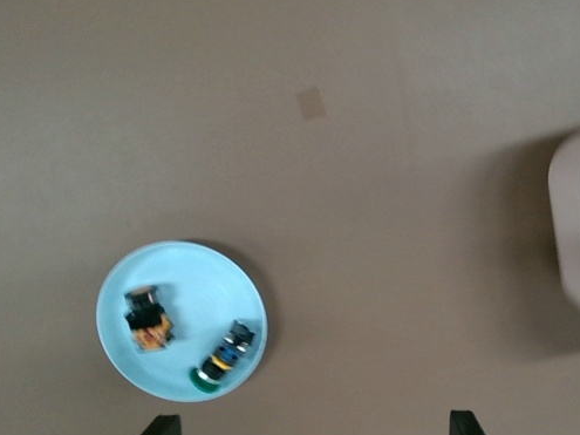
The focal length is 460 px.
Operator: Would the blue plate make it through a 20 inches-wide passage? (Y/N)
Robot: Y
